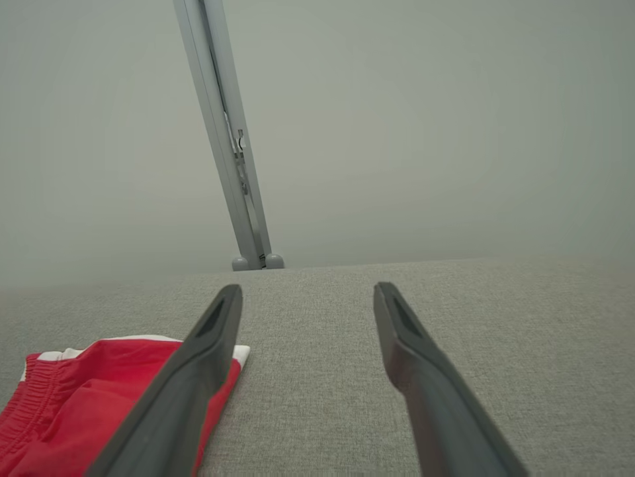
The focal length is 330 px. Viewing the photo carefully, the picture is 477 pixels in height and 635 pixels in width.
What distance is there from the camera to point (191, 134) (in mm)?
616

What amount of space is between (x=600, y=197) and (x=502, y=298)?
44.2 cm

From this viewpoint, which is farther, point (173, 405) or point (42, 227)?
point (42, 227)

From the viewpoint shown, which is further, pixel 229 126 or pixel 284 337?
pixel 229 126

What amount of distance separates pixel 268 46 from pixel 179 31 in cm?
14.7

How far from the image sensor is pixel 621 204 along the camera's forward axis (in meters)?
0.593

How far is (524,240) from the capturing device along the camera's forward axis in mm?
648

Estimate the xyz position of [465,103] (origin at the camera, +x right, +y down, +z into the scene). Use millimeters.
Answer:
(239, -219, 556)

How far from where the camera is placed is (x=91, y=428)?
168 millimetres

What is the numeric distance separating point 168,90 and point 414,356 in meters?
0.652

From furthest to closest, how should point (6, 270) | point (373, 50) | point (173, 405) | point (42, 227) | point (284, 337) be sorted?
point (6, 270)
point (42, 227)
point (373, 50)
point (284, 337)
point (173, 405)

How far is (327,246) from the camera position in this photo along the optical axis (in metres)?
0.707

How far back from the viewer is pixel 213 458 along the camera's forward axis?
190mm

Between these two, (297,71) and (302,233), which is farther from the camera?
(302,233)

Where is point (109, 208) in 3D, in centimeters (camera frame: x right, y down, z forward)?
(-45.9, -6.6, 70.3)

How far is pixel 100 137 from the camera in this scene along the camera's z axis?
0.634 m

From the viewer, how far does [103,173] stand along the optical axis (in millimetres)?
666

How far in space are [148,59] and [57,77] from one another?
19.1 centimetres

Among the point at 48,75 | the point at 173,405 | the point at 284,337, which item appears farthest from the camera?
the point at 48,75

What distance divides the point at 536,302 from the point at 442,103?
1.233 ft

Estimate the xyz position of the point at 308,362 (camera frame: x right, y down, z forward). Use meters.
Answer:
(-0.008, 0.100, 0.258)

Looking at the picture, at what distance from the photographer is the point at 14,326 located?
35.1cm

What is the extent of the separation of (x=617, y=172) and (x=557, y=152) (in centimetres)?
11.4
